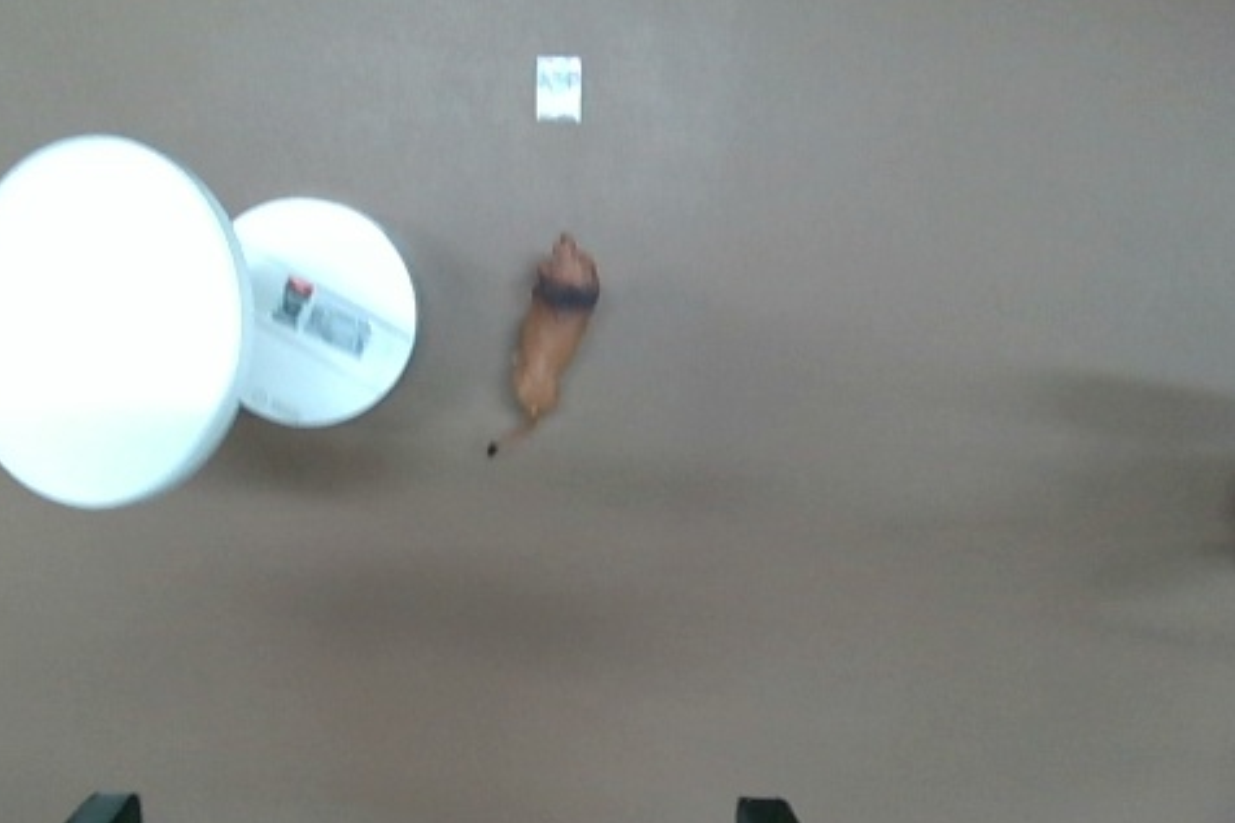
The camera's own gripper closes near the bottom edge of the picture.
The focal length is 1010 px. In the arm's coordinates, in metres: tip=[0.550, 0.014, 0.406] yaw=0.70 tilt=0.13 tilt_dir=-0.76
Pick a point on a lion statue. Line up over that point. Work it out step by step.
Lion statue: at (551, 333)
Going straight down, the gripper lands at: (476, 391)
Offset right in the picture ~ 0.041 m
Offset up in the picture ~ 0.036 m
Picture right, in the arm's axes = (cos(yaw), sin(yaw)) = (cos(0.70), sin(0.70)) = (0.765, 0.644)
Picture up, in the arm's axes = (-sin(yaw), cos(yaw)) = (-0.644, 0.765)
Move = offset right * picture right + offset up * picture up = 0.041 * (0.765, 0.644) + 0.036 * (-0.644, 0.765) = (0.008, 0.054) m
New position = tip + move = (0.550, 0.014) + (0.008, 0.054) = (0.558, 0.068) m
Length of the move = sqrt(0.008**2 + 0.054**2) = 0.055 m
Lined up before moving (within 0.02 m)? 0.055 >= 0.02, so no
